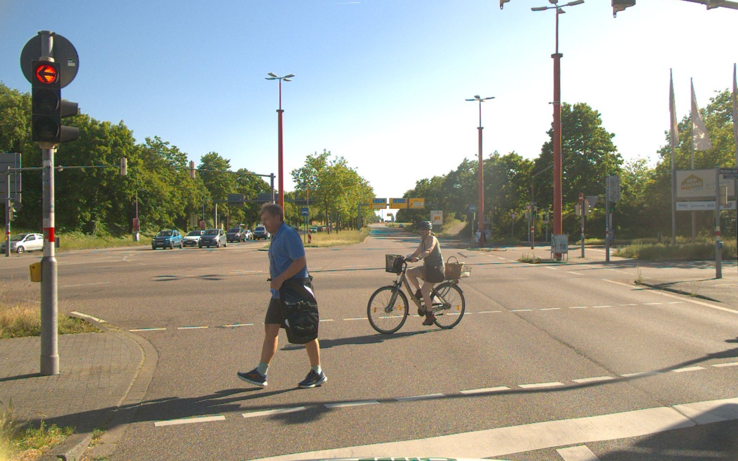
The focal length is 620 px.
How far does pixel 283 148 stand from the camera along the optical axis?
157 feet

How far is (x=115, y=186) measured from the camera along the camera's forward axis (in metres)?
65.2

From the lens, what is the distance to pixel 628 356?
769 centimetres

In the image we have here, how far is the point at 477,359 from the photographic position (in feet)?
24.5

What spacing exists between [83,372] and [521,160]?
7116cm

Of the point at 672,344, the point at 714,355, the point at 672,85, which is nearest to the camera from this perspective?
the point at 714,355

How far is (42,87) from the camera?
633 cm

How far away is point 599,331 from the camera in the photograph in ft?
31.9

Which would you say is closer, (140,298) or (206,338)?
(206,338)

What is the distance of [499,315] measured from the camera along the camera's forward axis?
11382 mm

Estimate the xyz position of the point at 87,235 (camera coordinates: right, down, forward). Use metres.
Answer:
(-30.73, 0.92, 66.29)

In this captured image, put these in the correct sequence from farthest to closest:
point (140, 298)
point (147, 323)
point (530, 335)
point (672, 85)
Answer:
1. point (672, 85)
2. point (140, 298)
3. point (147, 323)
4. point (530, 335)

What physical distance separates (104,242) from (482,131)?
124 feet

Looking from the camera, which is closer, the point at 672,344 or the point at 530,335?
the point at 672,344

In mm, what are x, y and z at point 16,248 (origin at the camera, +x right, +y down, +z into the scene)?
(-27544, 1587, 47690)

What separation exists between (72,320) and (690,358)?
885cm

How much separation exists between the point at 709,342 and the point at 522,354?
3107 millimetres

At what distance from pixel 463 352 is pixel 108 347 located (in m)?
4.74

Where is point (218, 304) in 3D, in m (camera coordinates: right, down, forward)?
(-3.19, 1.52, 12.61)

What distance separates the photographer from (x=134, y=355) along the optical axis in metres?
7.72

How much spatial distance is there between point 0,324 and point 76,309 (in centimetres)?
284

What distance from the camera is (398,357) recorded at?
304 inches

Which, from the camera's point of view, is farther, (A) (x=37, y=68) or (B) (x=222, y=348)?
(B) (x=222, y=348)
